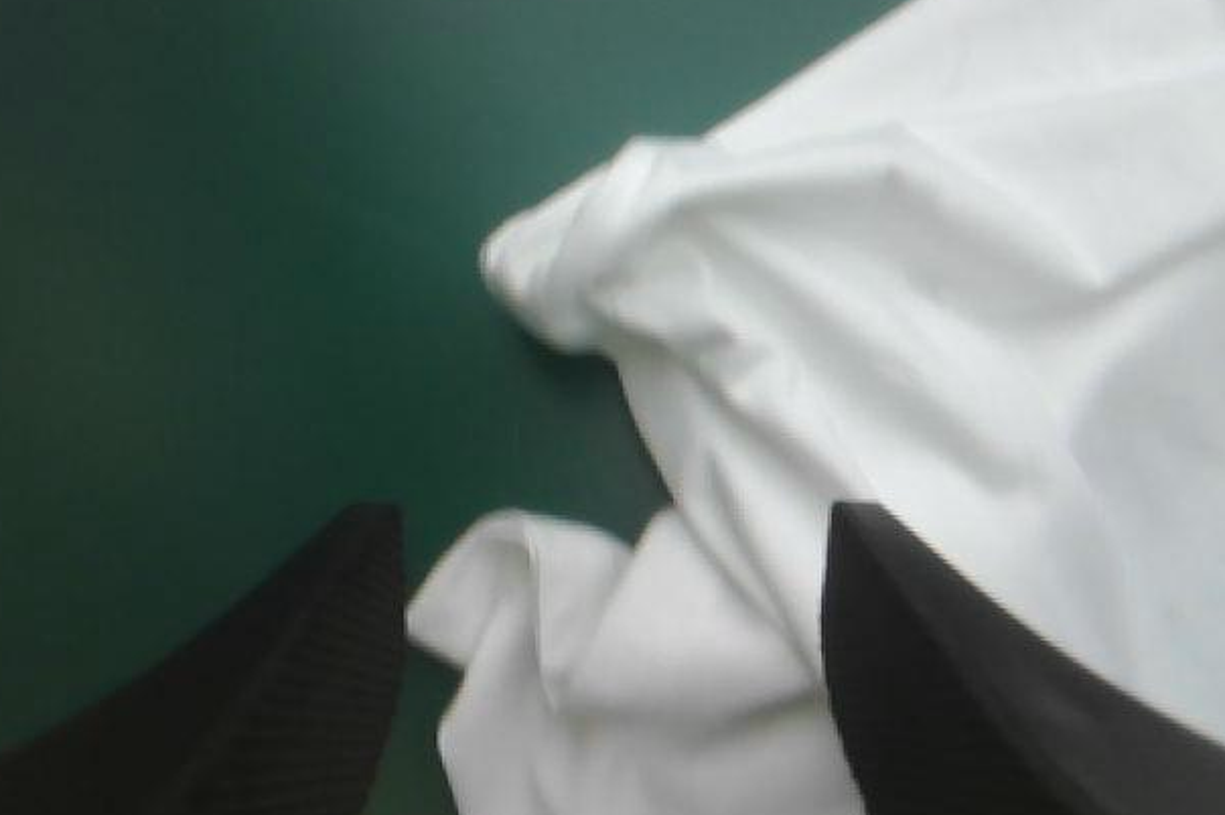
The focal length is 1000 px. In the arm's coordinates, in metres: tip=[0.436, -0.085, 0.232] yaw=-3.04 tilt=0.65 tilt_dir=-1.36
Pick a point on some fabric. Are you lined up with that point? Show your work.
Fabric: at (950, 286)
Going straight down, the gripper lands at: (670, 587)
Gap right in the picture ≈ 0.080 m
Gap up in the picture ≈ 0.078 m
Picture right, in the arm's axes = (cos(yaw), sin(yaw)) = (cos(-3.04), sin(-3.04)) = (-0.995, -0.101)
Picture up, in the arm's axes = (-sin(yaw), cos(yaw)) = (0.101, -0.995)
Move = gap right × picture right + gap up × picture up = 0.080 × (-0.995, -0.101) + 0.078 × (0.101, -0.995) = (-0.072, -0.086) m
Target = tip + move = (0.436, -0.085) + (-0.072, -0.086) = (0.364, -0.171) m
Length of the move = √((-0.072)² + (-0.086)²) = 0.112 m
Lined up (within 0.02 m)? 0.112 ≥ 0.02, so no
